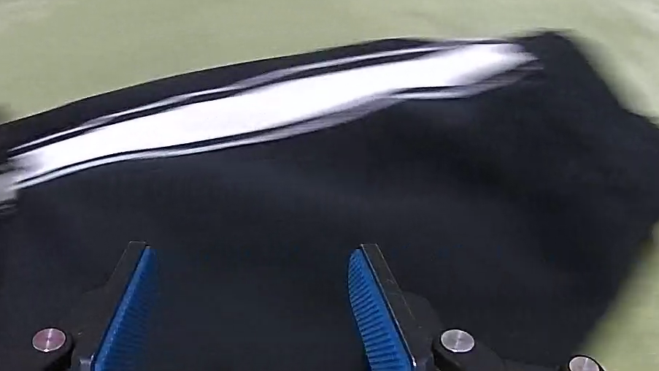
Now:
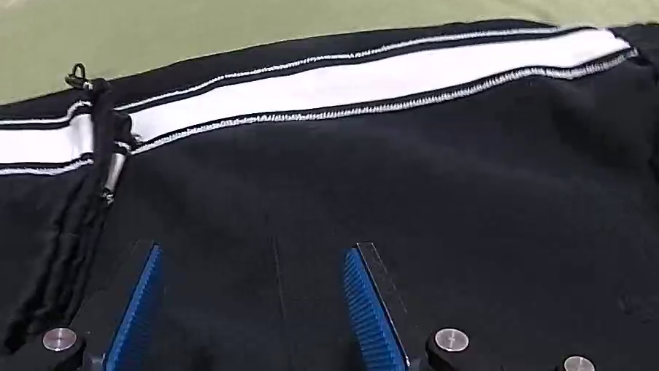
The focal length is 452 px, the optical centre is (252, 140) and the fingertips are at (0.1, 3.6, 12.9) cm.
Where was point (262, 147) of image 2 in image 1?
[145, 180]
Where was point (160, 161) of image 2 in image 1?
[45, 196]
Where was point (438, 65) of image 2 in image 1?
[314, 93]
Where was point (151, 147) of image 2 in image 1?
[32, 184]
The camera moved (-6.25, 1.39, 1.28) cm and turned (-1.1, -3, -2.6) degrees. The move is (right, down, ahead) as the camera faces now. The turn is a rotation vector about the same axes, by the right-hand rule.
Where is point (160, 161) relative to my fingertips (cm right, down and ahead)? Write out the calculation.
Same point in image 1: (45, 196)
Lens distortion: too large to triangulate
Depth ≈ 25.0 cm
Right of the camera = (x − centre x) × depth / focal length = (160 − 252) × 25.0 / 452 = -5.1 cm
Down from the camera = (y − centre y) × depth / focal length = (161 − 140) × 25.0 / 452 = 1.2 cm
From the fingertips = (right, down, depth) − fingertips = (-5.1, 1.2, 25.0) − (0.1, 3.6, 12.9) = (-5.2, -2.4, 12.1) cm
If I closed now, would that point be between the fingertips? no
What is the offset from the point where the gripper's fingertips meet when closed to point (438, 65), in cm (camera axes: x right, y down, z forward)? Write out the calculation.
Same point in image 1: (314, 93)
Lens distortion: too large to triangulate
Depth ≈ 25.5 cm
Right of the camera ≈ 11.3 cm
Down from the camera ≈ -4.5 cm
From the fingertips = (right, down, depth) − fingertips = (11.3, -4.5, 25.5) − (0.1, 3.6, 12.9) = (11.2, -8.1, 12.6) cm
If I closed now, would that point be between the fingertips? no
